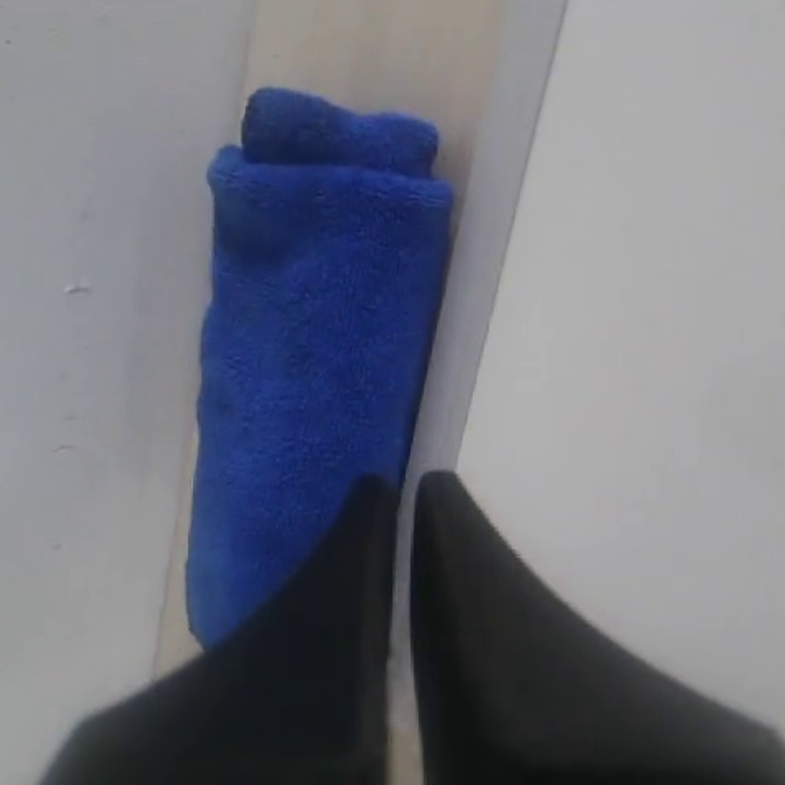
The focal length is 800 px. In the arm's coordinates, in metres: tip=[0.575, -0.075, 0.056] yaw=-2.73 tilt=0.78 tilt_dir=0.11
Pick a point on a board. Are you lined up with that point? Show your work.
Board: at (705, 327)
Going straight down, the gripper lands at: (665, 462)
Offset right in the picture: about 0.007 m
Offset up in the picture: about 0.029 m
Picture right, in the arm's axes = (cos(yaw), sin(yaw)) = (cos(-2.73), sin(-2.73)) = (-0.916, -0.400)
Picture up, in the arm's axes = (-sin(yaw), cos(yaw)) = (0.400, -0.916)
Move = offset right * picture right + offset up * picture up = 0.007 * (-0.916, -0.400) + 0.029 * (0.400, -0.916) = (0.005, -0.029) m
Target = tip + move = (0.575, -0.075) + (0.005, -0.029) = (0.580, -0.104) m
Distance to move = sqrt(0.005^2 + (-0.029)^2) = 0.029 m
Lined up (within 0.02 m)? 0.029 >= 0.02, so no
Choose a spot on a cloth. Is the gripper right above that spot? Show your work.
Cloth: at (316, 327)
Going straight down, the gripper lands at: (665, 462)
Offset right in the picture: about -0.081 m
Offset up in the picture: about 0.025 m
Picture right, in the arm's axes = (cos(yaw), sin(yaw)) = (cos(-2.73), sin(-2.73)) = (-0.916, -0.400)
Picture up, in the arm's axes = (-sin(yaw), cos(yaw)) = (0.400, -0.916)
Move = offset right * picture right + offset up * picture up = -0.081 * (-0.916, -0.400) + 0.025 * (0.400, -0.916) = (0.084, 0.010) m
Target = tip + move = (0.575, -0.075) + (0.084, 0.010) = (0.659, -0.065) m
Distance to move = sqrt(0.084^2 + 0.010^2) = 0.085 m
Lined up (within 0.02 m)? 0.085 >= 0.02, so no
